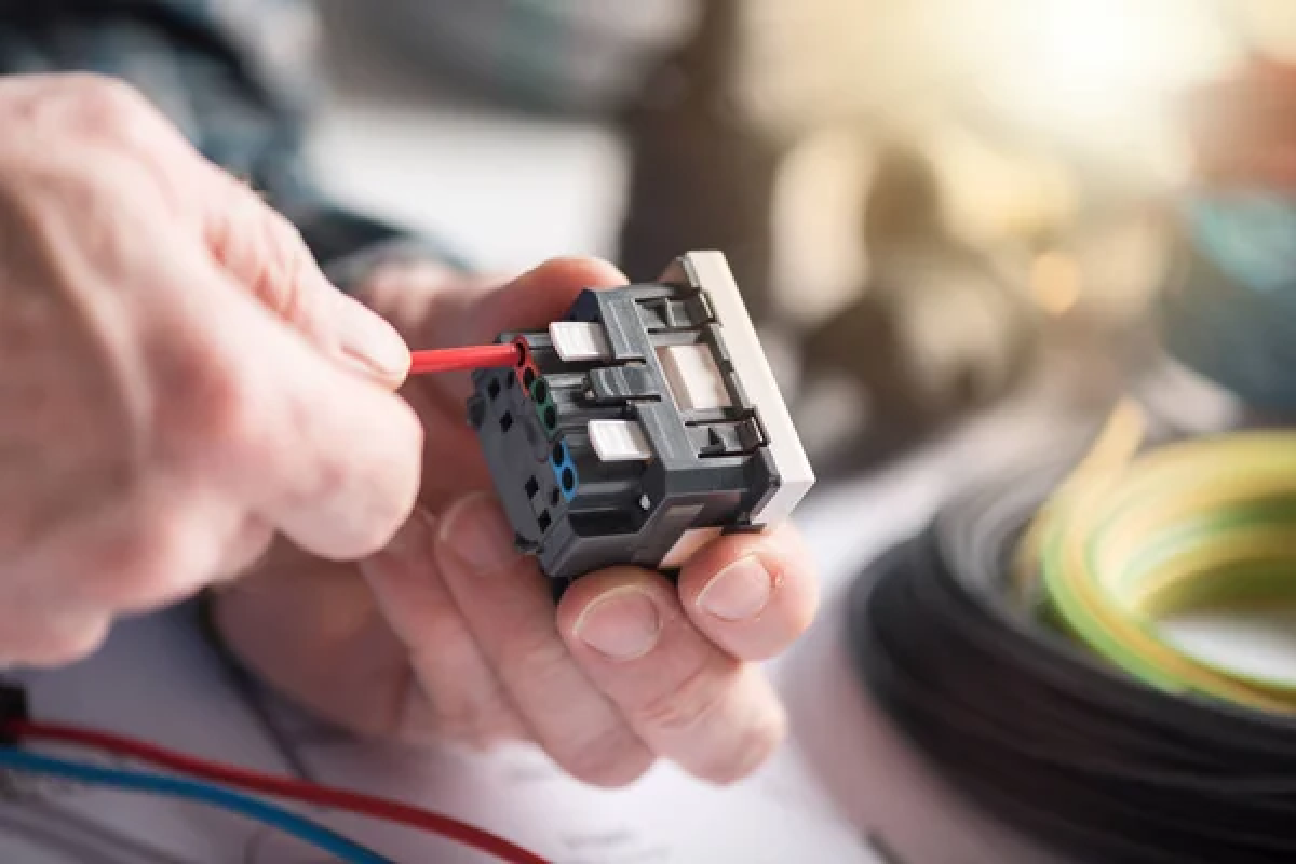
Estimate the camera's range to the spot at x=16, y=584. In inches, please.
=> 9.2
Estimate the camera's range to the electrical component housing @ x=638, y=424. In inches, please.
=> 10.8
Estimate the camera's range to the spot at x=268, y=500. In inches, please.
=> 9.5
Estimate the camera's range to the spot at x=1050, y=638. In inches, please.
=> 13.9
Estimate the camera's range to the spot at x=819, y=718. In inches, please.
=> 14.2
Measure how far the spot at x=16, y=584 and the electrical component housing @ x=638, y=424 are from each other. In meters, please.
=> 0.082
